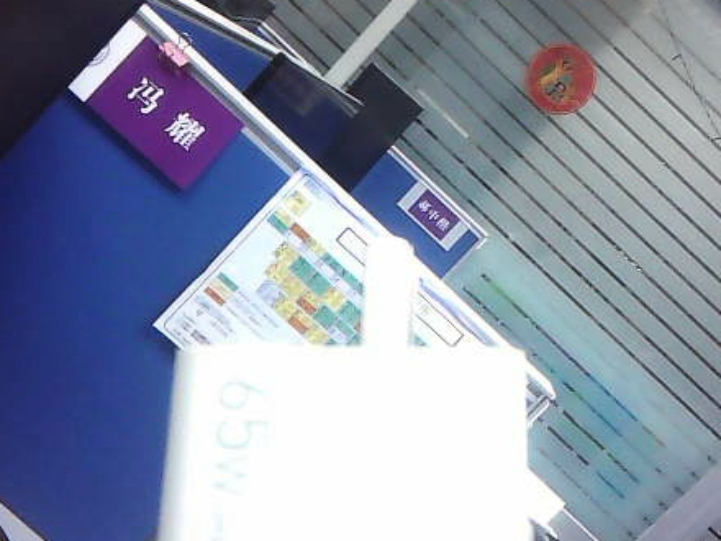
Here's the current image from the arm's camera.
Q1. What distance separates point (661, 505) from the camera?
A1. about 1.89 m

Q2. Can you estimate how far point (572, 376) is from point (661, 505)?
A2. about 0.40 m

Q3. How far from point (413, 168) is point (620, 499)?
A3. about 1.00 m

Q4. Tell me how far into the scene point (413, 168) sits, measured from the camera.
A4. about 1.82 m

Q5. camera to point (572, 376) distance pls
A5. about 1.88 m

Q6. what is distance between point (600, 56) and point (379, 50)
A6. about 0.55 m

